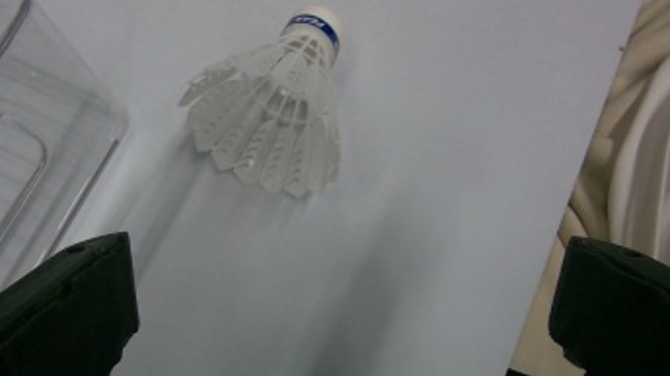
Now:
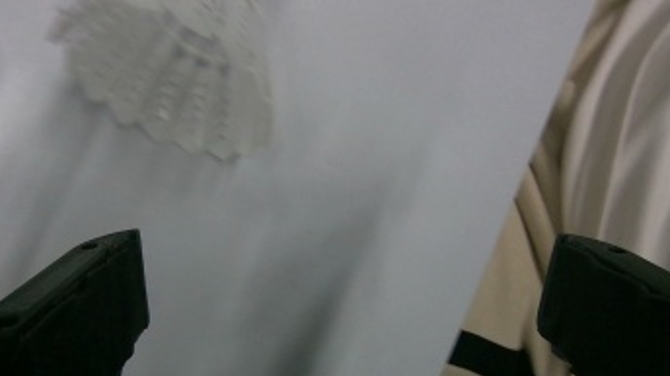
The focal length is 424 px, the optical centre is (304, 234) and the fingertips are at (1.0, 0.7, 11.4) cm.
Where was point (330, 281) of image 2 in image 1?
[384, 306]
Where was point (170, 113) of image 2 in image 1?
[256, 162]
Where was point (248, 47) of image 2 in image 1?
[319, 111]
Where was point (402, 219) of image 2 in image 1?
[451, 251]
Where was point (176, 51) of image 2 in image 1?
[263, 116]
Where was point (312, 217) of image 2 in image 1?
[370, 246]
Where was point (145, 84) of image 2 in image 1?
[239, 140]
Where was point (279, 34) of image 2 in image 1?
[344, 99]
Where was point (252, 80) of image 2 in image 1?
[323, 129]
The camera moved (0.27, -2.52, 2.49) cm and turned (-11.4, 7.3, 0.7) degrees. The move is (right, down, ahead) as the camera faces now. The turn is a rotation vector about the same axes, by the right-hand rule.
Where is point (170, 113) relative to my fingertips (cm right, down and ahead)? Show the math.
In image 1: (256, 162)
Lens distortion: small
Without the rotation = (256, 162) rotated by (11.4, -7.3, -0.7) degrees = (194, 69)
Shift in y = 69 − 113 = -44 px
Pixels from centre = 69 − 234 = -165 px
Depth = (focal length × move down − pixels from centre × move ahead) ÷ shift = (424 × (-2.52) − (-165) × 2.49) ÷ (-44) = (-1068.48 − (-410.85)) ÷ (-44) = -657.63 ÷ (-44) = 14.9 cm
Right of the camera = (x − centre x) × depth ÷ focal length = (170 − 304) × 14.9 ÷ 424 = -4.7 cm
Down from the camera = (y − centre y) × depth ÷ focal length = (113 − 234) × 14.9 ÷ 424 = -4.3 cm
Offset = (right, down, depth) − fingertips = (-4.7, -4.3, 14.9) − (1.0, 0.7, 11.4) = (-5.7, -5.0, 3.5) cm
If I closed now, would that point be between the fingertips? no
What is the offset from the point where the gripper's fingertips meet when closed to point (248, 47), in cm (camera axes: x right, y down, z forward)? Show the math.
In image 1: (319, 111)
Lens distortion: small
Without the rotation = (319, 111) rotated by (11.4, -7.3, -0.7) degrees = (261, 12)
Shift in y = 12 − 47 = -35 px
Pixels from centre = 12 − 234 = -222 px
Depth = (focal length × move down − pixels from centre × move ahead) ÷ shift = (424 × (-2.52) − (-222) × 2.49) ÷ (-35) = (-1068.48 − (-552.78)) ÷ (-35) = -515.7 ÷ (-35) = 14.7 cm
Right of the camera = (x − centre x) × depth ÷ focal length = (248 − 304) × 14.7 ÷ 424 = -1.9 cm
Down from the camera = (y − centre y) × depth ÷ focal length = (47 − 234) × 14.7 ÷ 424 = -6.5 cm
Offset = (right, down, depth) − fingertips = (-1.9, -6.5, 14.7) − (1.0, 0.7, 11.4) = (-2.9, -7.2, 3.3) cm
If I closed now, would that point be between the fingertips? no
